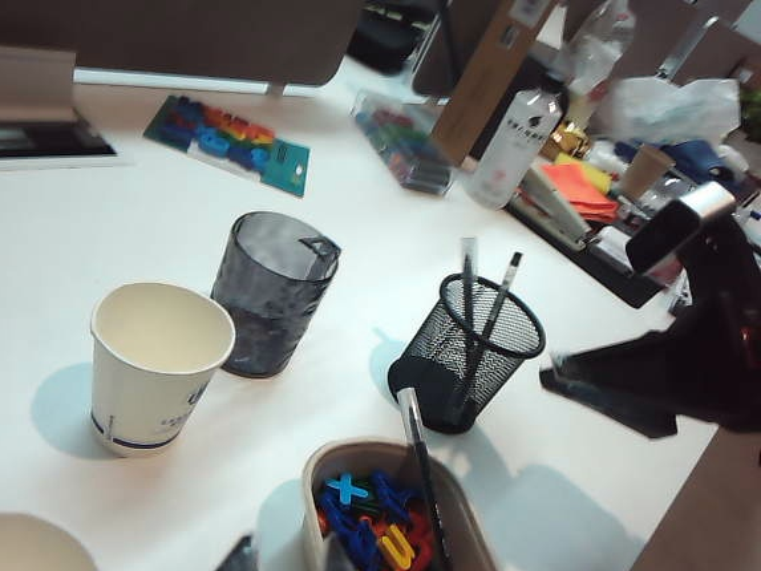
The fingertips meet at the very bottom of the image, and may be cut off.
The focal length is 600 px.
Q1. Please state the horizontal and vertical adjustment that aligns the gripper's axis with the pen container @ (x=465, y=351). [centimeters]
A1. 9.3cm right, then 15.4cm down

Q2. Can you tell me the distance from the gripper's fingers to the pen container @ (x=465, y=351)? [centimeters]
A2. About 35.9cm

